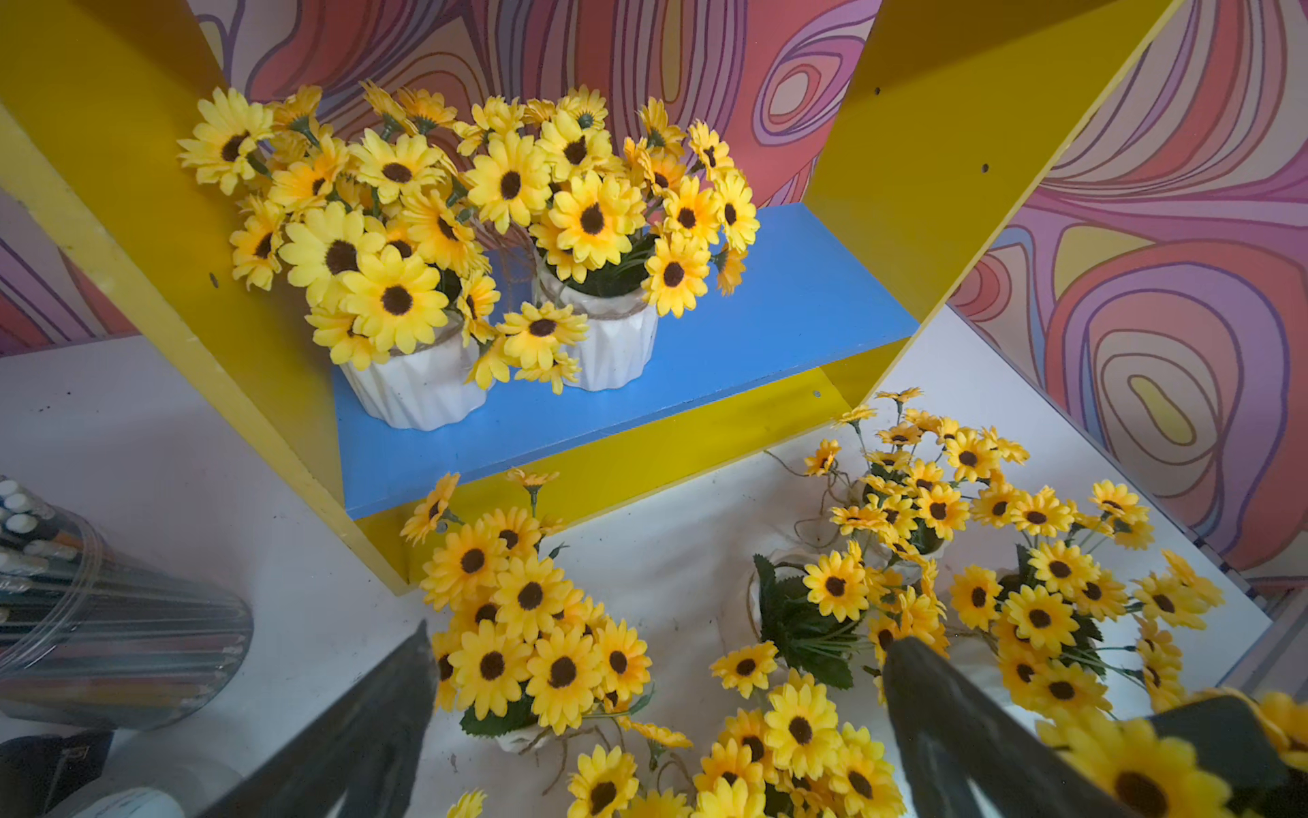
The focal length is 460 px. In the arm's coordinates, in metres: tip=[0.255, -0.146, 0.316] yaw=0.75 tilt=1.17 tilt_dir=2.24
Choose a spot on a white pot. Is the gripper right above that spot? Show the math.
White pot: pixel (415, 393)
Going straight down, the gripper lands at: (597, 747)
Error right in the picture ≈ -0.122 m
Error up in the picture ≈ 0.153 m
Picture right, in the arm's axes = (cos(yaw), sin(yaw)) = (cos(0.75), sin(0.75)) = (0.732, 0.682)
Picture up, in the arm's axes = (-sin(yaw), cos(yaw)) = (-0.682, 0.732)
Move = error right · picture right + error up · picture up = -0.122 · (0.732, 0.682) + 0.153 · (-0.682, 0.732) = (-0.194, 0.029) m
Target = tip + move = (0.255, -0.146) + (-0.194, 0.029) = (0.061, -0.117) m
Length of the move = √((-0.194)² + 0.029²) = 0.196 m
Lined up (within 0.02 m)? 0.196 ≥ 0.02, so no
